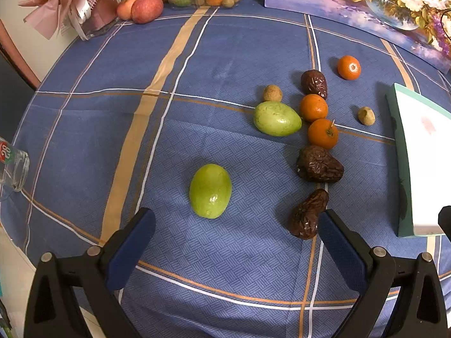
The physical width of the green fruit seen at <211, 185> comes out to 1.5 inches.
